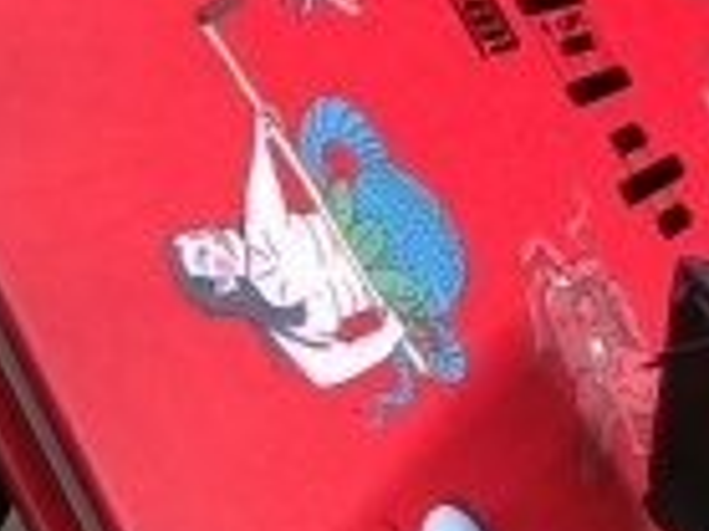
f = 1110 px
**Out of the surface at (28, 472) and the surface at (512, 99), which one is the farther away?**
surface at (512, 99)

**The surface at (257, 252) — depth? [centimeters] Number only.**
9.4

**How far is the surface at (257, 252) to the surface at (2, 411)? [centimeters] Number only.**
2.6

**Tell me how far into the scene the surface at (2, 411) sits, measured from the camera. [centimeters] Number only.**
7.9

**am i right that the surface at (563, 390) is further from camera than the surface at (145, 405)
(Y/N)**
Y

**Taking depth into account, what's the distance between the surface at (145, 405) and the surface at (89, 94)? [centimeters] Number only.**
2.6

